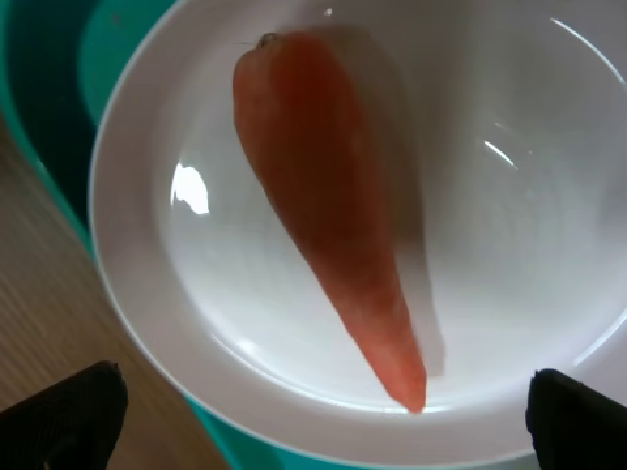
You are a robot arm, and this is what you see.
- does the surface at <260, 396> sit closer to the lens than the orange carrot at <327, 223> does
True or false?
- False.
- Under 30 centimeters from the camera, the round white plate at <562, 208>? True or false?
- True.
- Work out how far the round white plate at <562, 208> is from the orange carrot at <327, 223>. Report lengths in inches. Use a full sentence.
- A string stretched from the round white plate at <562, 208> to the orange carrot at <327, 223> would measure 2.9 inches.
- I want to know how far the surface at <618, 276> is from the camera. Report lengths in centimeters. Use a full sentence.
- The range from the camera to the surface at <618, 276> is 13.0 centimeters.
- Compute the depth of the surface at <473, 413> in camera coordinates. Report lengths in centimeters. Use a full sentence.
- The distance between the lens and the surface at <473, 413> is 16.7 centimeters.
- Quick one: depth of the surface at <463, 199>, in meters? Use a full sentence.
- The camera is separated from the surface at <463, 199> by 0.132 meters.
